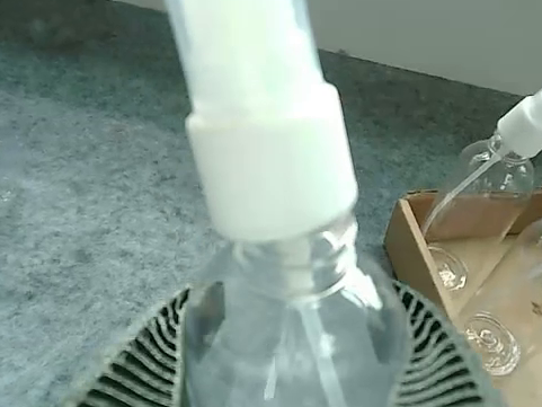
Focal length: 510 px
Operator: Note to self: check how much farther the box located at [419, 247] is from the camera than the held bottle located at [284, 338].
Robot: Approximately 17.7 cm.
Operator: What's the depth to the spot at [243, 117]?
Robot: Approximately 8.2 cm.
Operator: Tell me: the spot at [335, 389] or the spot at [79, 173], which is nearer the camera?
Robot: The spot at [335, 389].
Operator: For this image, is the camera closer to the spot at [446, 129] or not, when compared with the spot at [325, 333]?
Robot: Nope.
